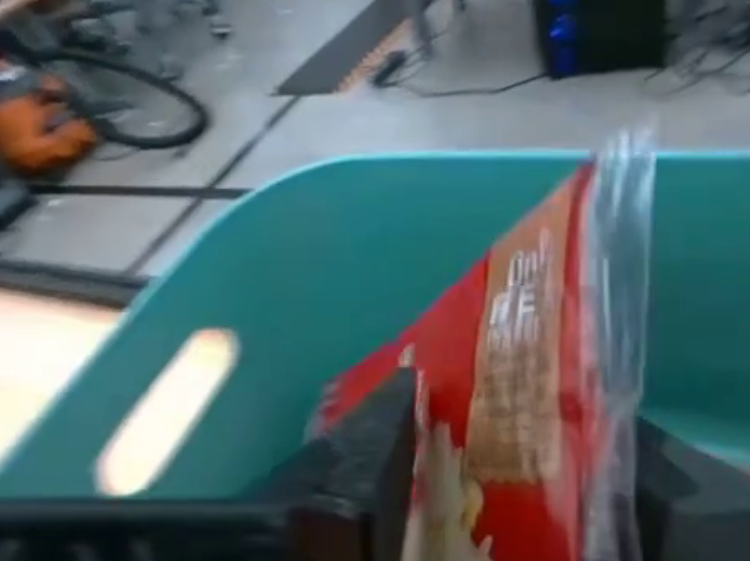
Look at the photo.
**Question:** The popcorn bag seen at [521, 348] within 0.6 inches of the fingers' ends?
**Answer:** No.

